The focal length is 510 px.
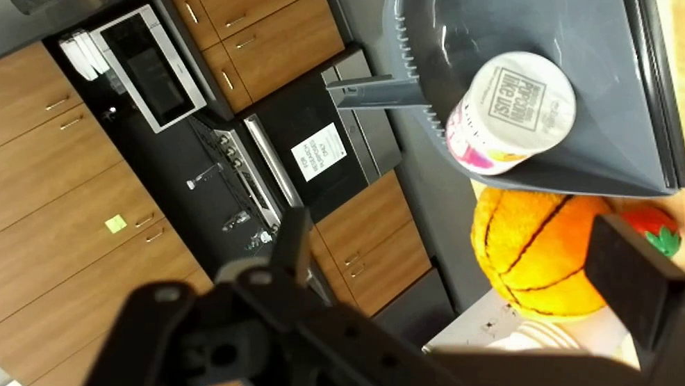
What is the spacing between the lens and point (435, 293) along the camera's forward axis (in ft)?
10.144

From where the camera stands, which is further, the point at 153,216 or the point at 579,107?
the point at 153,216

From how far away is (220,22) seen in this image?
81.63 inches

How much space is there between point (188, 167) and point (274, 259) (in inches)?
96.50

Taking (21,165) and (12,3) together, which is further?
(21,165)

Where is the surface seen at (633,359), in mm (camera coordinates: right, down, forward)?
(306, 175, 536)

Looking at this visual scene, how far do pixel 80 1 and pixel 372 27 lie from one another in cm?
112.4

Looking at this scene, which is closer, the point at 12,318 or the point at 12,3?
the point at 12,3

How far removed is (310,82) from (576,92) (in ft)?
6.417

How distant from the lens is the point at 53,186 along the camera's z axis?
2.212 m

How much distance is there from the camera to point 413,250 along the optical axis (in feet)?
9.495

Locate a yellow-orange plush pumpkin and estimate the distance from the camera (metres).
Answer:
(529,250), 0.415 metres

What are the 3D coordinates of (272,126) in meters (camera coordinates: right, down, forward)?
(-0.309, -0.295, 2.264)

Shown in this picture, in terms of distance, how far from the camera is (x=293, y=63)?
7.386 ft

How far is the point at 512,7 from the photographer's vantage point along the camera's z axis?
39.3 centimetres

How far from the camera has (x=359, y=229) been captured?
2686mm

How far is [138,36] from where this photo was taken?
6.988 ft

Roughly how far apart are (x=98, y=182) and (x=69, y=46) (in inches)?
23.02
